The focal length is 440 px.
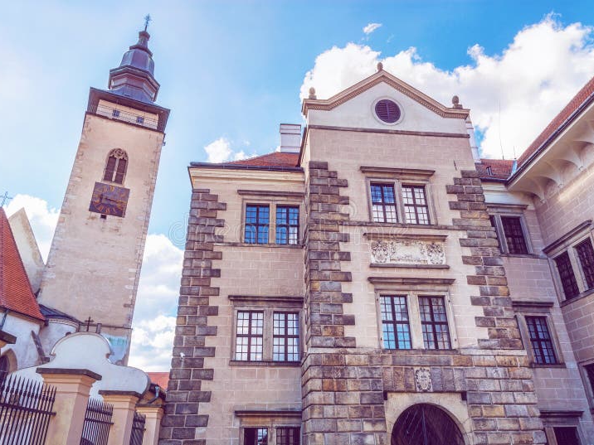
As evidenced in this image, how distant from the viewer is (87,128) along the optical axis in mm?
29236

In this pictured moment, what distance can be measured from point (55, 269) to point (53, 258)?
0.75 metres

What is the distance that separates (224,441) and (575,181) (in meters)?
13.8

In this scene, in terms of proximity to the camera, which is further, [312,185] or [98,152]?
[98,152]

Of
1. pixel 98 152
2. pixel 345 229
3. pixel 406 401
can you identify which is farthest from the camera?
pixel 98 152

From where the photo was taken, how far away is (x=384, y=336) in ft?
40.2

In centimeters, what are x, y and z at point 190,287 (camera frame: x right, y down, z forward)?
(-327, 198, 1360)

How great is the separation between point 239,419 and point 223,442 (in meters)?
0.67

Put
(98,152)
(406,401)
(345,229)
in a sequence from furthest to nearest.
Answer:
(98,152)
(345,229)
(406,401)

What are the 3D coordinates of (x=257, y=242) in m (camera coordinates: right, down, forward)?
(-1.31, 0.66, 14.76)

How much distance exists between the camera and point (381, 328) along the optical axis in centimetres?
1224

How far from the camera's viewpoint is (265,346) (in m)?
13.1

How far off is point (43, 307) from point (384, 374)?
18.2 metres

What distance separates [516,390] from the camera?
1161cm

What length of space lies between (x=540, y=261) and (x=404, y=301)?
20.7 ft

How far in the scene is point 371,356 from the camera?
38.3ft

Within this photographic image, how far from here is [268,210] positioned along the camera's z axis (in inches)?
606

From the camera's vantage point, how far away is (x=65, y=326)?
20114 mm

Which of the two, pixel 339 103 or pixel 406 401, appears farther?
pixel 339 103

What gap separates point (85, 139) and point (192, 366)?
2155 cm

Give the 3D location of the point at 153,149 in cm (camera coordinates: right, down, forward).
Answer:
(-986, -503, 3055)

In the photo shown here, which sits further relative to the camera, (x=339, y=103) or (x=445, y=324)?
(x=339, y=103)

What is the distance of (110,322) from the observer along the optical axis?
23.8 meters
